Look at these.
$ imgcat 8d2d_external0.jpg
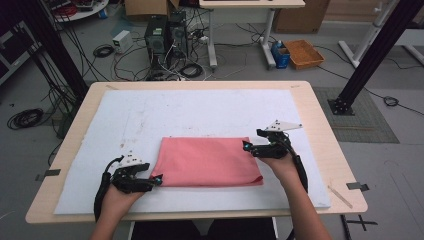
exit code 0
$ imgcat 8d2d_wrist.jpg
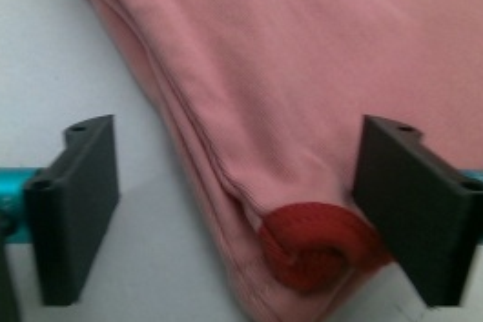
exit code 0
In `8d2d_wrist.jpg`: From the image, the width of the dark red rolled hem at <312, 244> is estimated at 0.9 inches.
